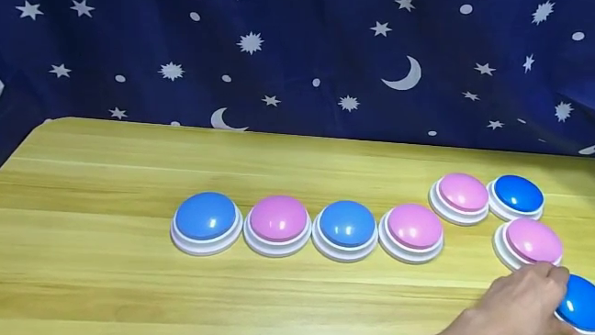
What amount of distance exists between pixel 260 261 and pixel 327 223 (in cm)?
9.6

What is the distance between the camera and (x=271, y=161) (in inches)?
25.95

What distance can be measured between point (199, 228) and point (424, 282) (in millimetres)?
289

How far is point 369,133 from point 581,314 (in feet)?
1.307

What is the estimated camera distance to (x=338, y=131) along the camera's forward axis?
0.726 m

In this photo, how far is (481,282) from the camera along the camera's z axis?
0.553 m

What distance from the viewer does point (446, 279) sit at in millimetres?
551

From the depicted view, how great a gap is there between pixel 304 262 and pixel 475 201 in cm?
26.7

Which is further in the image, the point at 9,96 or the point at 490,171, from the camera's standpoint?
the point at 490,171

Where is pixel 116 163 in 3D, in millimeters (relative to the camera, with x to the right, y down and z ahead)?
(-254, -10, 634)

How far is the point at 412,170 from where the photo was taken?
2.221 ft

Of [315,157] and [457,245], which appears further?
[315,157]

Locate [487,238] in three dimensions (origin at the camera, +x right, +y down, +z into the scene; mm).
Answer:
(266, 110, 593)

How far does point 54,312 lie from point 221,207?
0.200 metres

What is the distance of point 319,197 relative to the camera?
614 mm

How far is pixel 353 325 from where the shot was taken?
0.504 meters

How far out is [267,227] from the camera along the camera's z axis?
0.570 metres

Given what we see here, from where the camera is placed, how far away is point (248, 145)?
67.7 centimetres

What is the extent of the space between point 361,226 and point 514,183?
25.6 centimetres

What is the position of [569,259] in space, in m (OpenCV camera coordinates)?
(0.376, 0.141, 0.579)

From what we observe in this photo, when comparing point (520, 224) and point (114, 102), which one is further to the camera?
point (114, 102)
